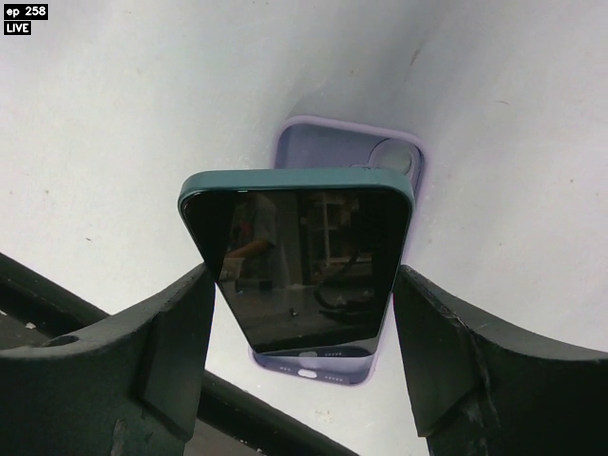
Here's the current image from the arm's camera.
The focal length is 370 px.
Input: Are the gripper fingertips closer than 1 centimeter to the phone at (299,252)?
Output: no
